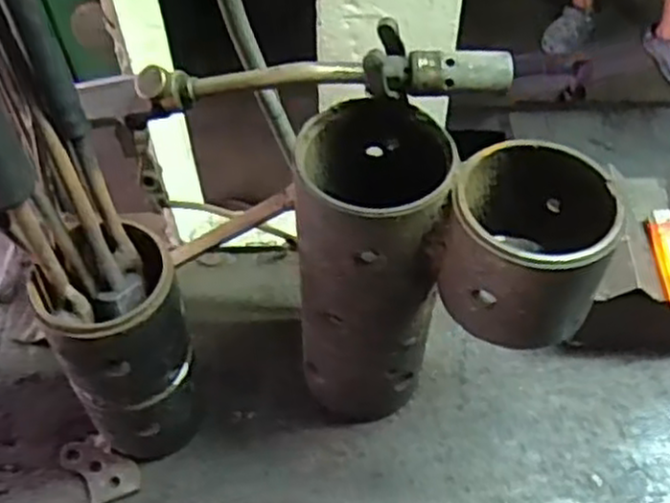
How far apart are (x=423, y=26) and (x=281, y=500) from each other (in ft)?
1.356

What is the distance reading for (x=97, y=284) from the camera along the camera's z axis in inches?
17.16

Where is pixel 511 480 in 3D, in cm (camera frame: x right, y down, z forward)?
(12.4, 16.1, 52.7)

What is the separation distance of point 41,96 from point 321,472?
0.313m

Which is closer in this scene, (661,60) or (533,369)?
(533,369)

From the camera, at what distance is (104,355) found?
42.3 cm

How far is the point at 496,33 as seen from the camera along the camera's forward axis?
2.559m

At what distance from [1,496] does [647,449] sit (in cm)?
45.8

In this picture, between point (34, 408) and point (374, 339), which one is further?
point (34, 408)

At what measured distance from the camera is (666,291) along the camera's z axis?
532 millimetres

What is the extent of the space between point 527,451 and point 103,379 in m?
0.301

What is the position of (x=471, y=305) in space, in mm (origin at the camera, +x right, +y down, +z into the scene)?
(74, 29, 407)

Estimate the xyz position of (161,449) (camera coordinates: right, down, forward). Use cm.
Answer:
(-12.4, 14.1, 53.7)

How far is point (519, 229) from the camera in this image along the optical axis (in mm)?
451

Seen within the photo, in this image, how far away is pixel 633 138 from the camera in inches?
37.32

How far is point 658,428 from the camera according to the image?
1.807ft

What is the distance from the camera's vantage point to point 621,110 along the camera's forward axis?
3.276ft

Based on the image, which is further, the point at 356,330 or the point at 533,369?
the point at 533,369

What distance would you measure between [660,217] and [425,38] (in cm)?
25.7

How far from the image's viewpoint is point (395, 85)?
410mm

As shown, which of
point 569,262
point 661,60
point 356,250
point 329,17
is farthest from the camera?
point 661,60

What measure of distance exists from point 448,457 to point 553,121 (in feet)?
1.882

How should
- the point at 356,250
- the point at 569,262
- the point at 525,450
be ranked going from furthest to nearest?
the point at 525,450
the point at 356,250
the point at 569,262
